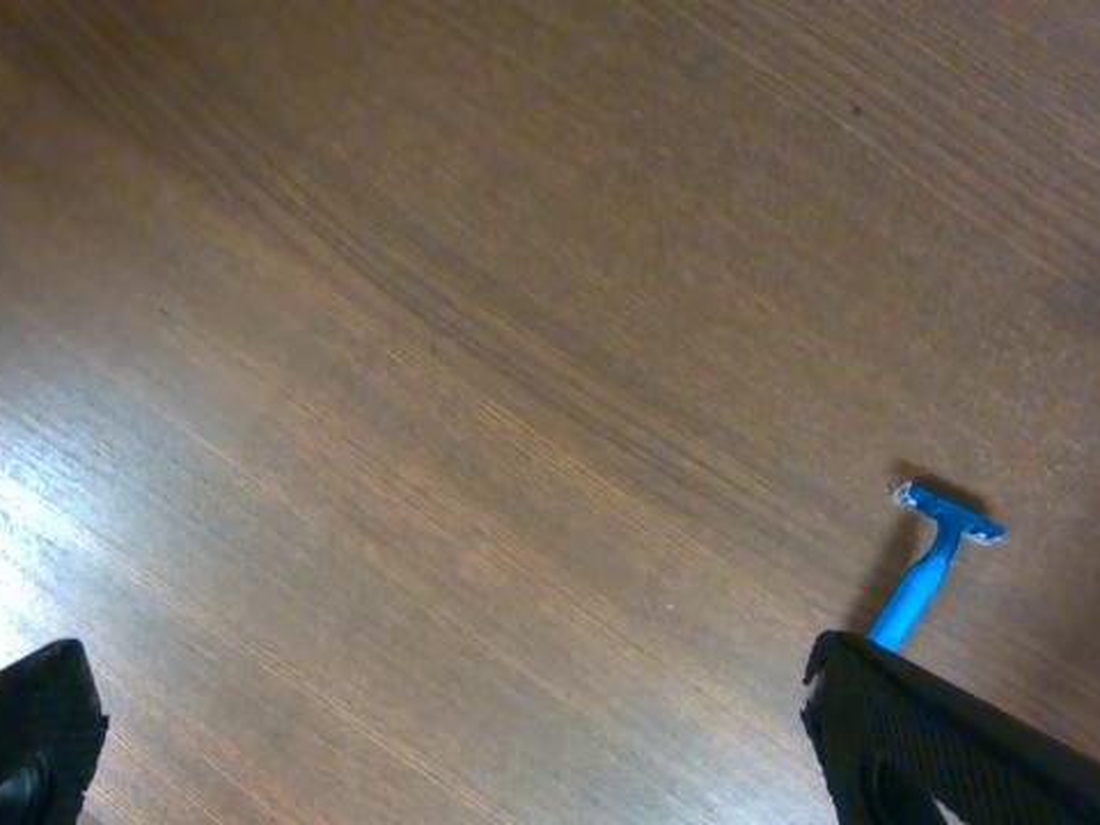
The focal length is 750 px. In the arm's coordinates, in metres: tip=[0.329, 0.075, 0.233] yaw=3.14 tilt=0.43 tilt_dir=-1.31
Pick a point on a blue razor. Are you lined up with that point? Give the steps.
Blue razor: at (961, 523)
Spot straight below the gripper: (524, 468)
Error right in the image ≈ 0.182 m
Error up in the image ≈ -0.019 m
Image right, in the arm's axes = (cos(yaw), sin(yaw)) = (cos(3.14), sin(3.14)) = (-1.000, 0.002)
Image up, in the arm's axes = (-sin(yaw), cos(yaw)) = (-0.002, -1.000)
Move = error right · image right + error up · image up = 0.182 · (-1.000, 0.002) + (-0.019) · (-0.002, -1.000) = (-0.182, 0.019) m
Goal = tip + move = (0.329, 0.075) + (-0.182, 0.019) = (0.147, 0.094) m
Distance to move = √((-0.182)² + 0.019²) = 0.183 m
Lined up (within 0.02 m)? 0.183 ≥ 0.02, so no
